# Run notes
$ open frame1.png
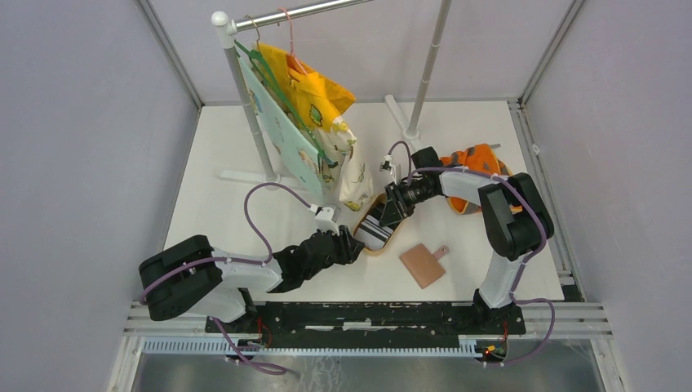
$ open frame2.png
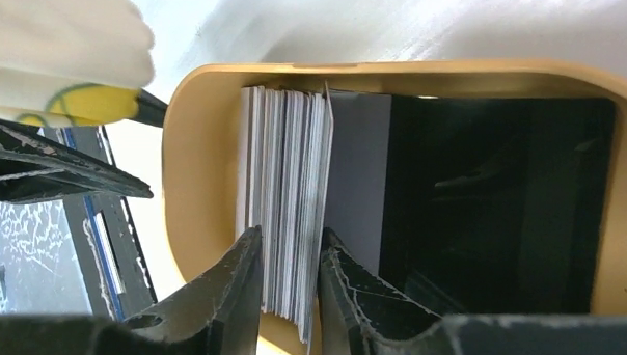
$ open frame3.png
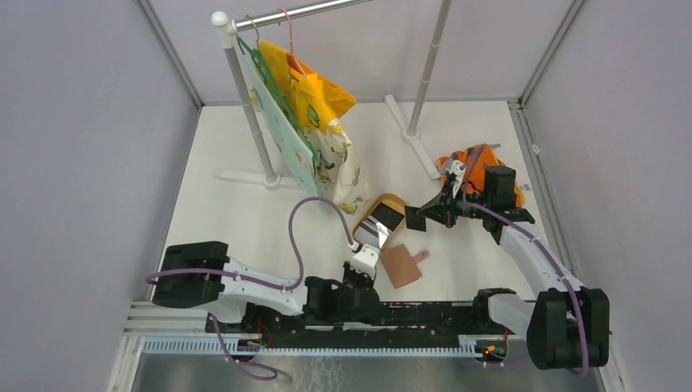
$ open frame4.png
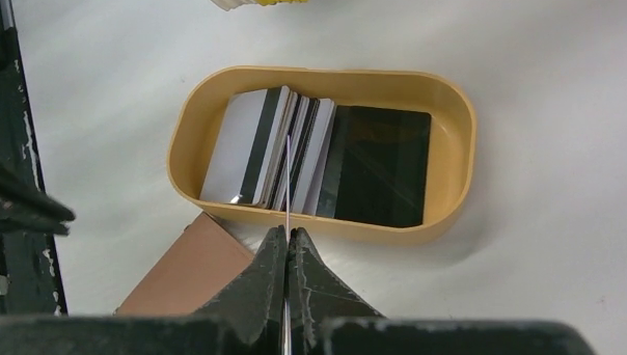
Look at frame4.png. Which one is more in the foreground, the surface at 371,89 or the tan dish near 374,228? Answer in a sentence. Pretty sure it's the tan dish near 374,228.
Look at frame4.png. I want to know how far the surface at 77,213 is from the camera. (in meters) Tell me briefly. Depth: 0.345 metres.
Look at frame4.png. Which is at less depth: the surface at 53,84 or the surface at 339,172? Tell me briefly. The surface at 339,172, by the look of it.
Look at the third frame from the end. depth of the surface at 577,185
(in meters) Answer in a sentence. That's 0.125 metres.
